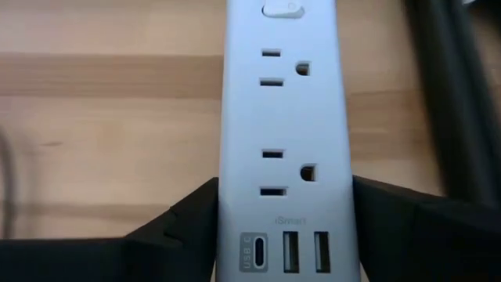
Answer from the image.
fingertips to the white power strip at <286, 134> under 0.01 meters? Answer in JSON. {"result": false}
